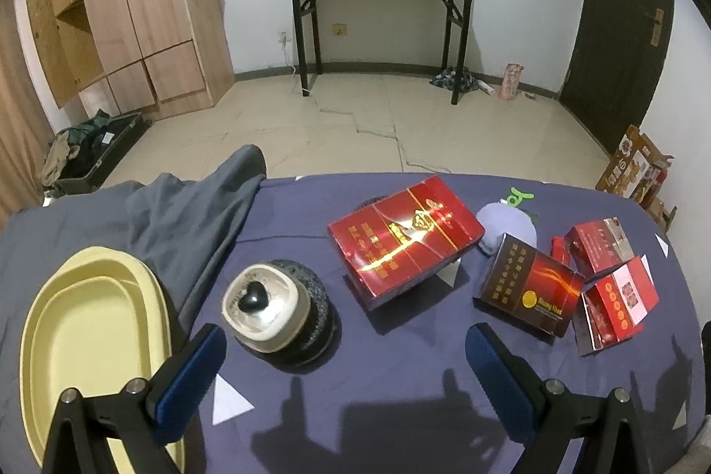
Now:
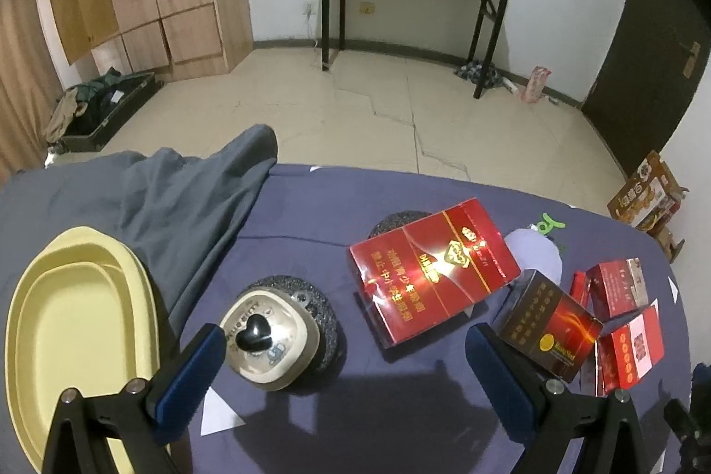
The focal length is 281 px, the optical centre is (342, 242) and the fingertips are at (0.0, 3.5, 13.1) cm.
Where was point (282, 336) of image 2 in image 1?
[277, 299]
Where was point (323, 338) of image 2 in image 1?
[315, 305]
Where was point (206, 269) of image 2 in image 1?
[210, 271]
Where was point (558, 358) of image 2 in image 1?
[544, 313]
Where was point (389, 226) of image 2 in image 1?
[364, 210]
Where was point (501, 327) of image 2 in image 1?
[482, 290]
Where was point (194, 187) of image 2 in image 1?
[193, 203]
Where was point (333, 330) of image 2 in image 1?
[323, 300]
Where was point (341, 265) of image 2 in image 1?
[329, 253]
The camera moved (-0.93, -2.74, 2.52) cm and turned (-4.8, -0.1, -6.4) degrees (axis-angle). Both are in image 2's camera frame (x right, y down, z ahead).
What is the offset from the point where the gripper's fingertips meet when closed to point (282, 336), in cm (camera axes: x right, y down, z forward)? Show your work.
Match in image 1: (277, 299)
Lens distortion: small
With the camera's turn undone = (277, 299) rotated by (4.8, 0.1, 6.4) degrees = (274, 267)
Shift in y = 267 - 336 = -69 px
Pixels from centre = 267 - 242 = 25 px
Depth = (focal length * move down - pixels from centre * move ahead) / shift = (281 * (-2.74) - 25 * 2.52) / (-69) = (-769.94 - 63) / (-69) = -832.94 / (-69) = 12.1 cm
Right of the camera ≈ -2.7 cm
Down from the camera ≈ 4.3 cm
Offset = (right, down, depth) - fingertips = (-2.7, 4.3, 12.1) - (0.0, 3.5, 13.1) = (-2.7, 0.8, -1.0) cm
If I closed now, would that point be between the fingertips? maybe
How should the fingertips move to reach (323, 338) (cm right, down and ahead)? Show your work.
Match in image 1: (315, 305)
Lens distortion: small
With the camera's turn undone = (315, 305) rotated by (4.8, 0.1, 6.4) degrees = (310, 277)
Shift in y = 277 - 338 = -61 px
Pixels from centre = 277 - 242 = 35 px
Depth = (focal length * move down - pixels from centre * move ahead) / shift = (281 * (-2.74) - 35 * 2.52) / (-61) = (-769.94 - 88.2) / (-61) = -858.14 / (-61) = 14.1 cm
Right of the camera ≈ -1.0 cm
Down from the camera ≈ 5.1 cm
Offset = (right, down, depth) - fingertips = (-1.0, 5.1, 14.1) - (0.0, 3.5, 13.1) = (-1.0, 1.6, 1.0) cm
If I closed now, would that point be between the fingertips? no
